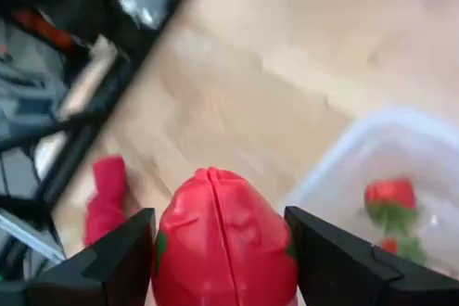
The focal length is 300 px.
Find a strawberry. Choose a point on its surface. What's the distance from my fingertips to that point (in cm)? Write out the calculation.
Where the fingertips would meet: pixel (219, 219), depth ≈ 10.9 cm
Strawberry: pixel (389, 195), depth ≈ 20.7 cm
Forward = object depth - fingertip depth = 20.7 - 10.9 = 9.8 cm
Right of the fingertips ≈ 12.9 cm
Down from the fingertips ≈ 0.0 cm
Distance = sqrt(forward^2 + right^2 + down^2) = sqrt(9.8^2 + 12.9^2 + 0.0^2) = 16.2 cm
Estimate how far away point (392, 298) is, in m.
0.055
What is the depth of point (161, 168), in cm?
41.2
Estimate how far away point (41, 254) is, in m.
0.525
